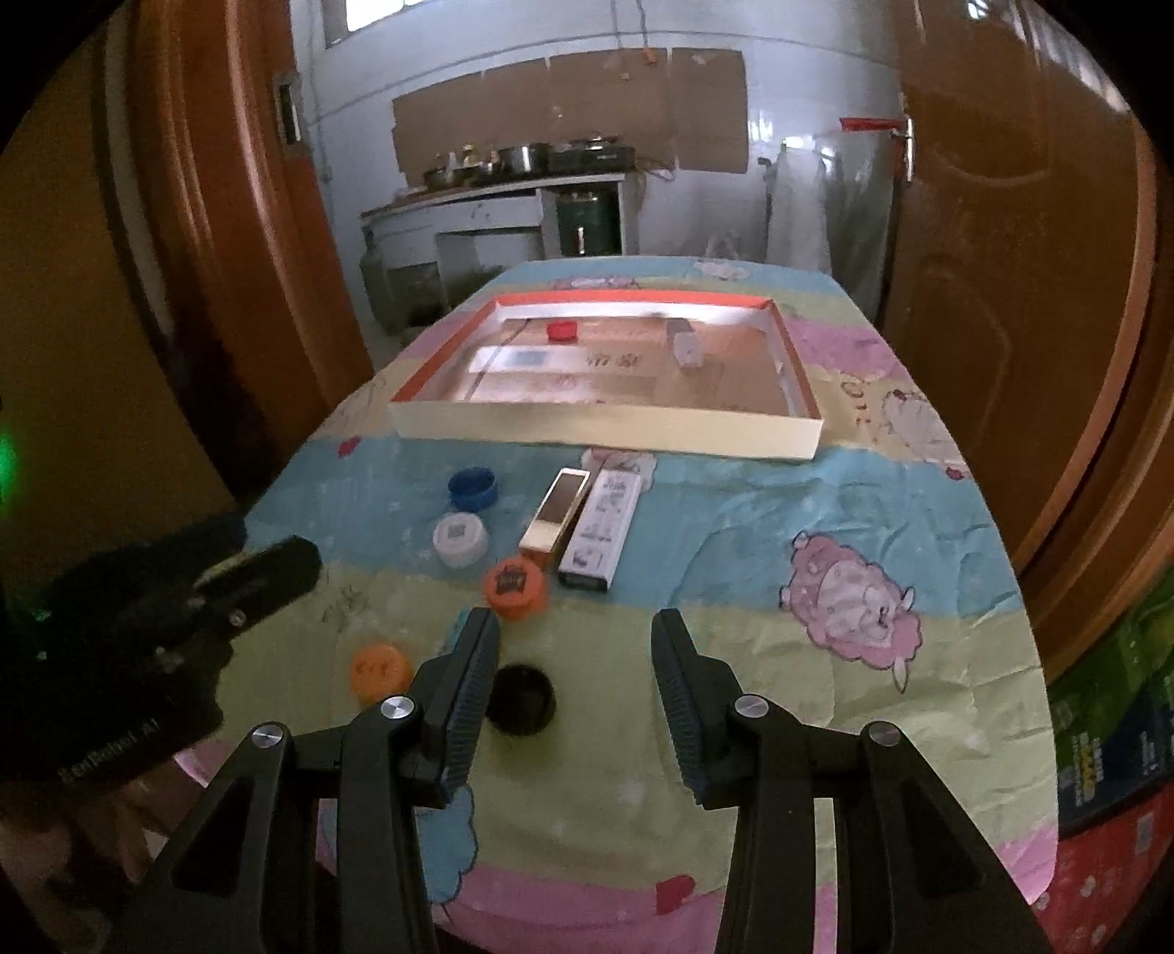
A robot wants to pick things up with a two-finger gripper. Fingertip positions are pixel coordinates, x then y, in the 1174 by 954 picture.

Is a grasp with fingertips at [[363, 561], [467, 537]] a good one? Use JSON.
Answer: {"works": false, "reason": "finger_hits_object"}

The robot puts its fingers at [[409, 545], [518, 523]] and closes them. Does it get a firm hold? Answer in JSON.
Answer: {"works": true}

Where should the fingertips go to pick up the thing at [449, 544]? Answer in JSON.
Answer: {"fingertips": [[420, 560], [504, 524]]}

